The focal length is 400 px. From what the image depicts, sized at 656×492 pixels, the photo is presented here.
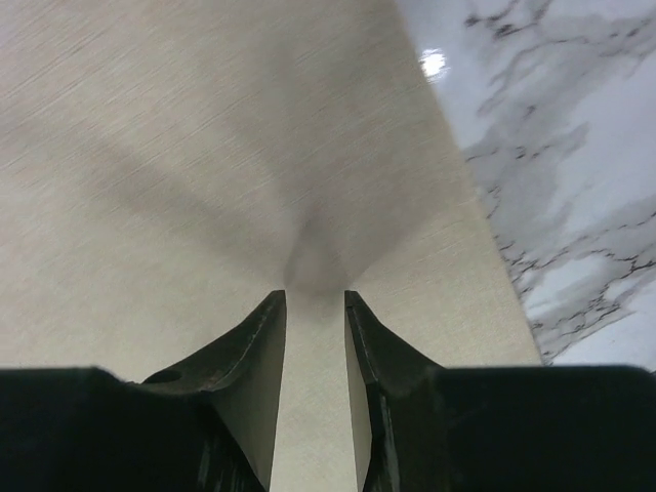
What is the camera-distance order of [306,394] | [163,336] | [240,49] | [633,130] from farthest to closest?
1. [306,394]
2. [163,336]
3. [633,130]
4. [240,49]

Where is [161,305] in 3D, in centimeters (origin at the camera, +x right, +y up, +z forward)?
(-6.8, -2.3, 16.0)

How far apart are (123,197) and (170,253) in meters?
0.026

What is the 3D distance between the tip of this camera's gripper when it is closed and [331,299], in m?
0.017

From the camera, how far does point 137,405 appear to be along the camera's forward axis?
4.3cm

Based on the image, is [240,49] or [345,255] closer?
[240,49]

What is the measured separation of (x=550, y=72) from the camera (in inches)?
4.87

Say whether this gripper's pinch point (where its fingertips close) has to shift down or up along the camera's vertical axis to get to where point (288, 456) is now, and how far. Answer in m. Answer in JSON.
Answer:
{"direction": "down", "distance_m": 0.097}

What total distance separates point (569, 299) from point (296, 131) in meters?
0.138

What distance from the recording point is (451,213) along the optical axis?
5.82 inches

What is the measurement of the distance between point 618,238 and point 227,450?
0.545ft

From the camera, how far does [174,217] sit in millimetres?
141

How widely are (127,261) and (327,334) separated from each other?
0.278 feet

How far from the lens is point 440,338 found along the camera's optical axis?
0.181 meters

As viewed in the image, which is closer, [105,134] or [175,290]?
[105,134]

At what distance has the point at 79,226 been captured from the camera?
14.0cm

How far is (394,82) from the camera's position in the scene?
4.81 inches

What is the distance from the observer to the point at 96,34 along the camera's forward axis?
0.360ft

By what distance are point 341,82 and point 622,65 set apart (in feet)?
0.289

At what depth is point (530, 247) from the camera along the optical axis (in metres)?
0.159

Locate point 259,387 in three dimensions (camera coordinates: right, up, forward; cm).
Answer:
(-1.7, -3.3, 9.3)

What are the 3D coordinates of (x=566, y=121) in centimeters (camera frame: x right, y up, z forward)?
(7.8, 4.2, 13.2)

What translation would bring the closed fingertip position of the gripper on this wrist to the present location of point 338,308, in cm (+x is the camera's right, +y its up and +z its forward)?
(0.9, -0.5, 1.8)

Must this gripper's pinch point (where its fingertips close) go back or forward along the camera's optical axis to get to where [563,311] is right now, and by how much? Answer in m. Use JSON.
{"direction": "forward", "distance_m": 0.030}

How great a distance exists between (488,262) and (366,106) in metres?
0.081

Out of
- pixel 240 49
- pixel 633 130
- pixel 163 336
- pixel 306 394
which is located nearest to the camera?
pixel 240 49

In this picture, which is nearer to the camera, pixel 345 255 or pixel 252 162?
pixel 252 162
